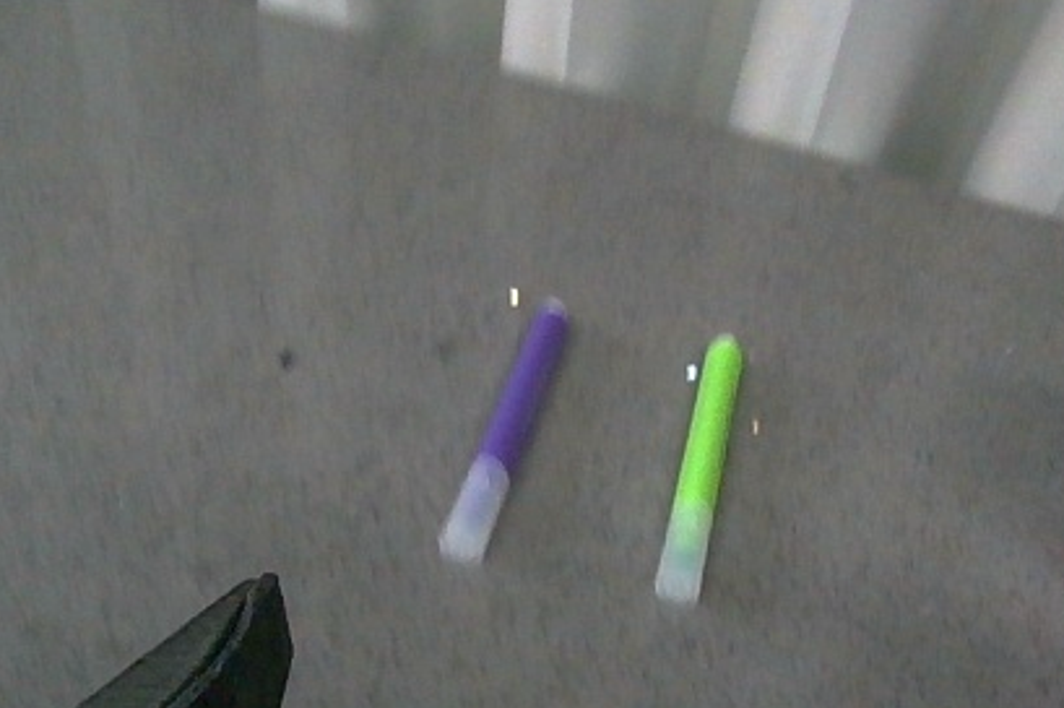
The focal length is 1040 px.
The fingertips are 8.2 inches off the table.
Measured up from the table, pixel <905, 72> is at 2.2 inches.
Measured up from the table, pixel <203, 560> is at 0.0 inches.
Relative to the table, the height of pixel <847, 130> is 0.7 inches.
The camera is 11.5 inches above the table.
